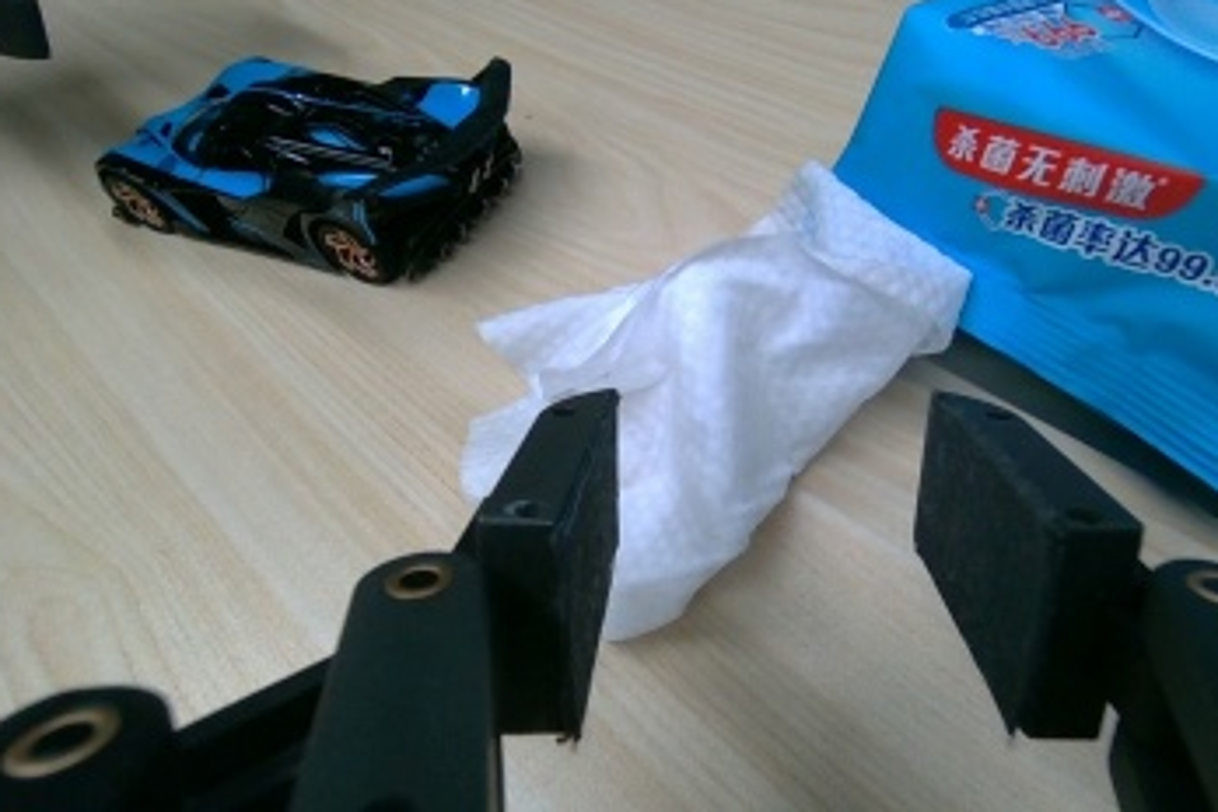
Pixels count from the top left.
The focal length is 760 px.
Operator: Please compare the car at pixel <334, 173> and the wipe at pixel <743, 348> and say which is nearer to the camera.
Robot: The wipe.
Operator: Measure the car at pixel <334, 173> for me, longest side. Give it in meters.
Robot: 0.13 meters.
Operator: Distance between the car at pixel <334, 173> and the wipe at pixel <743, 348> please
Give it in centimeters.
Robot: 15 centimeters.
